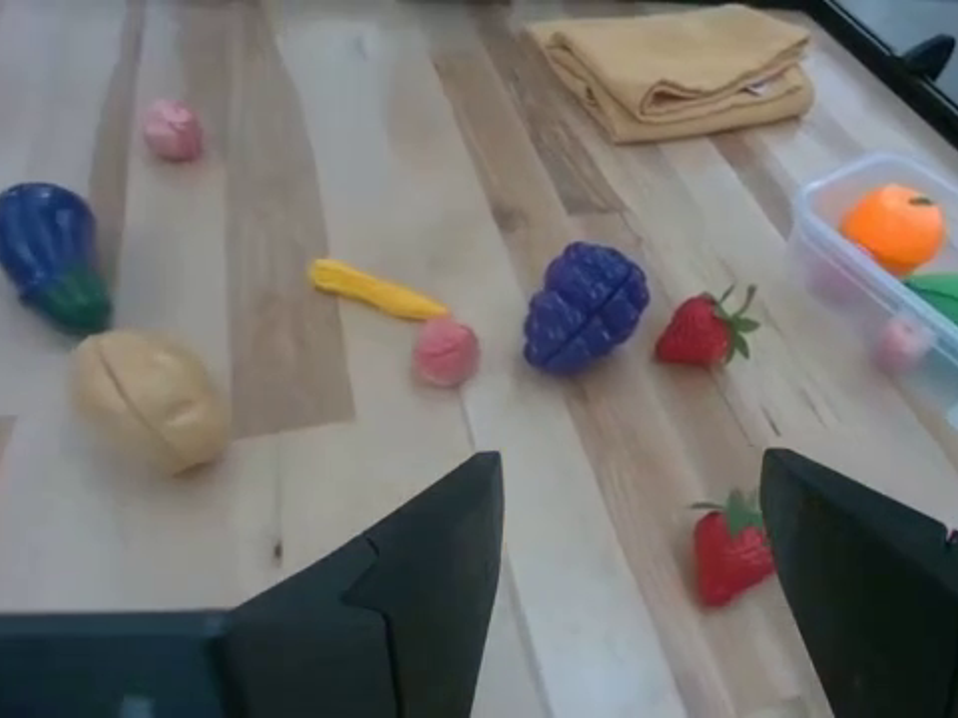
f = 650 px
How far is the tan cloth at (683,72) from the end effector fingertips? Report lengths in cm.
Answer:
The straight-line distance between the gripper tips and the tan cloth at (683,72) is 40.5 cm.
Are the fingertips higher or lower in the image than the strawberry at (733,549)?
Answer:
The fingertips are higher in the image.
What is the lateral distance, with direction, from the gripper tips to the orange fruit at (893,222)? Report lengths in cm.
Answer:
The left/right gap between the gripper fingers and the orange fruit at (893,222) measures 16.6 cm to the right.
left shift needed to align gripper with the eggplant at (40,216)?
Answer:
Yes
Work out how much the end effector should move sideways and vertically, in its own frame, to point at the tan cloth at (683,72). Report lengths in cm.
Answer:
In the end effector's frame, pointing the fingers straight at the tan cloth at (683,72) calls for a shift of 6.5 cm to the right and 8.6 cm up.
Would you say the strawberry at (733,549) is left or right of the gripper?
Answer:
Horizontally, the strawberry at (733,549) is offset from the gripper to the right.
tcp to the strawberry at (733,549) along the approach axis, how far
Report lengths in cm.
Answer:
The axial distance from the jaws to the strawberry at (733,549) is 9.9 cm.
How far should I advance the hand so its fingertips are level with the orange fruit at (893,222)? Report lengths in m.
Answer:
Ignoring sideways offset, the orange fruit at (893,222) is ahead of the fingertips along the gripper's pointing direction by 0.267 m.
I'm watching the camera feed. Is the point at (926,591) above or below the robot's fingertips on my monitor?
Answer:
The point at (926,591) appears below the robot's fingertips in the photo.
